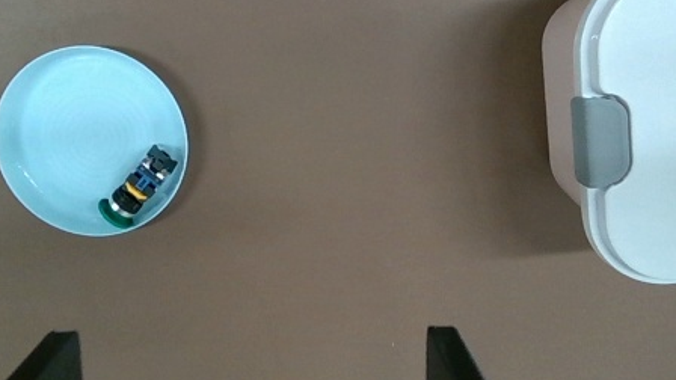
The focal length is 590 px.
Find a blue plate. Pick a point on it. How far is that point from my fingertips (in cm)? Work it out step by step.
Where the fingertips would meet: at (257, 339), depth ≈ 16.4 cm
Blue plate: at (83, 112), depth ≈ 56.6 cm
Forward = object depth − fingertip depth = 56.6 − 16.4 = 40.2 cm
Right of the fingertips ≈ -19.4 cm
Down from the fingertips ≈ -6.8 cm
Total distance = √(forward² + right² + down²) = √(40.2² + (-19.4)² + (-6.8)²) = 45.2 cm
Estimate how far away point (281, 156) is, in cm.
57.1
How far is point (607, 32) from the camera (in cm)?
39.1
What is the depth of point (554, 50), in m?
0.482
